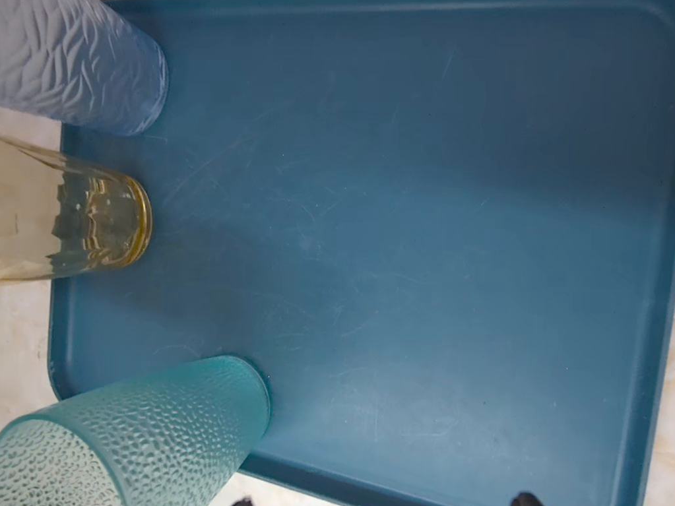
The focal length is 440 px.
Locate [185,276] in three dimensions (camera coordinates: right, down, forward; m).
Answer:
(-0.097, 0.015, 0.301)

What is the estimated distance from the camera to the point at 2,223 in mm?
228

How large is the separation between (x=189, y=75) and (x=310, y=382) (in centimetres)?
19.7

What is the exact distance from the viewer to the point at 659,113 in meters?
0.195

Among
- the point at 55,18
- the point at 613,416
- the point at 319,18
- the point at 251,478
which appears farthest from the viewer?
the point at 251,478

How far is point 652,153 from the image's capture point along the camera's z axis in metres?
0.196

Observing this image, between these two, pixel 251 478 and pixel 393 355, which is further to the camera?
pixel 251 478

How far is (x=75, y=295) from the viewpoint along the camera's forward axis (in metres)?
0.341

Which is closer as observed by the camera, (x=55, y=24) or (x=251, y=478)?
(x=55, y=24)

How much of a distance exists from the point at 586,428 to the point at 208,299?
0.229 meters

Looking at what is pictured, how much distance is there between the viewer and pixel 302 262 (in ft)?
0.878

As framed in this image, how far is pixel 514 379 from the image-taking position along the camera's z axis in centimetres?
22.0

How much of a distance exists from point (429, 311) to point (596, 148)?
0.371 ft

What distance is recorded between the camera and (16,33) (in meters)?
0.222

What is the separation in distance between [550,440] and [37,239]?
0.279 meters

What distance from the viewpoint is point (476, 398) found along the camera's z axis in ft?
0.750

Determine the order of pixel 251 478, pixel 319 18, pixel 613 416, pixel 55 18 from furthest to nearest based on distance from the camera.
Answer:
pixel 251 478, pixel 319 18, pixel 55 18, pixel 613 416

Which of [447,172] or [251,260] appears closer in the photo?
[447,172]

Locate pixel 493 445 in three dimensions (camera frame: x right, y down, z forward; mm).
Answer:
(83, 96, 225)

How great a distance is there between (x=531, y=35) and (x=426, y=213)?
0.323 ft

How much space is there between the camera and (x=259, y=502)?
28.7cm

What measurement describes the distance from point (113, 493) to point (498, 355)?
177mm

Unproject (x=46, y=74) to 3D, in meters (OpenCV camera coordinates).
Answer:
(-0.144, -0.083, 0.244)
